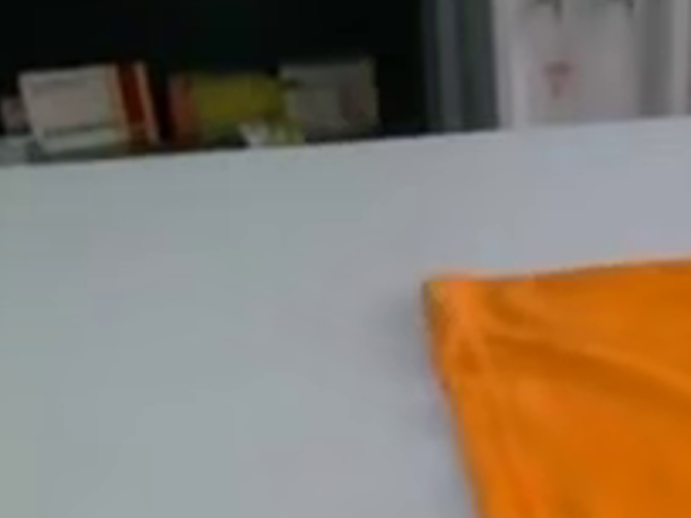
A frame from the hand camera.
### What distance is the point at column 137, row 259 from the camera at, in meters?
0.586 meters

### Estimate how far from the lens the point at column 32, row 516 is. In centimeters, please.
39.4 centimeters

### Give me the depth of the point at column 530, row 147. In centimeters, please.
68.6 centimeters

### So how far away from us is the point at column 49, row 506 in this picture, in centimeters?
39.9 centimeters

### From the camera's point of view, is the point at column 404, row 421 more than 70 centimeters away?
No

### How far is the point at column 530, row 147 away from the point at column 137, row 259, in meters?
0.242 meters

